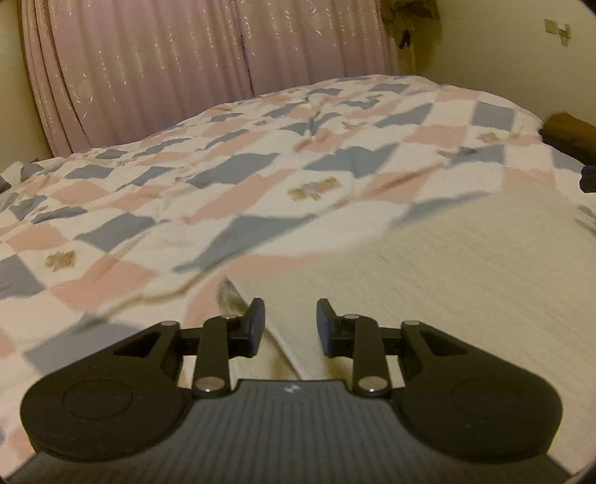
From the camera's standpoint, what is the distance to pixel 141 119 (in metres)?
1.50

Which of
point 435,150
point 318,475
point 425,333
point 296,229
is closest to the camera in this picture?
point 318,475

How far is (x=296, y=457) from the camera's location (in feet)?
0.13

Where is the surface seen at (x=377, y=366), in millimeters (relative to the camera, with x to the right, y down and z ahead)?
(24, 36, 69)

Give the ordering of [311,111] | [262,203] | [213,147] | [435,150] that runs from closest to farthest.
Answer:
[262,203] → [435,150] → [213,147] → [311,111]

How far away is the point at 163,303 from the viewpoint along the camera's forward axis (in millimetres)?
296

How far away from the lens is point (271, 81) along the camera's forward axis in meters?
1.63

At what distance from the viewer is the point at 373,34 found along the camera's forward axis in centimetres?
159.2

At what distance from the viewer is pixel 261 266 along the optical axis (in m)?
0.30

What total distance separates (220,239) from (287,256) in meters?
0.12

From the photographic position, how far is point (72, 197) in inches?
23.13

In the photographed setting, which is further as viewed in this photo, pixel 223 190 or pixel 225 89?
pixel 225 89

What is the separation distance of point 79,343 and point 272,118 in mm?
798

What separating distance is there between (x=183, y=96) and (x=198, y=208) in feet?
4.76

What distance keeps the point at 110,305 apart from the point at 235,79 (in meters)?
1.69

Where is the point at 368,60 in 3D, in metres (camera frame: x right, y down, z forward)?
(0.575, -1.340, 1.735)

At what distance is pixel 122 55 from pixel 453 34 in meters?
2.30

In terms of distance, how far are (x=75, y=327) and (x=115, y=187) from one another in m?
0.48

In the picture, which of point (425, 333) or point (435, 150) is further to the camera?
point (435, 150)

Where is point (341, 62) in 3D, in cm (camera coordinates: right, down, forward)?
(35.0, -125.3, 168.6)

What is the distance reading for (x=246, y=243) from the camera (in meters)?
0.36

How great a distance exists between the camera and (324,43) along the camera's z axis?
1572 millimetres

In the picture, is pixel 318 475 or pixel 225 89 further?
pixel 225 89
